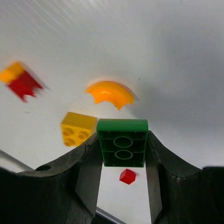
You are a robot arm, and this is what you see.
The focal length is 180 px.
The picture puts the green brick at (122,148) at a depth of 5.2 inches.
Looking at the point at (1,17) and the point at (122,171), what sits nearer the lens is the point at (1,17).
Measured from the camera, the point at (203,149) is 7.3 inches away.
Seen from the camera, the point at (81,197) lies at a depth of 3.3 inches.
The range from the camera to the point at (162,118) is 6.7 inches.
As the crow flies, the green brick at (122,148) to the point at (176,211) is 3.1 inches.
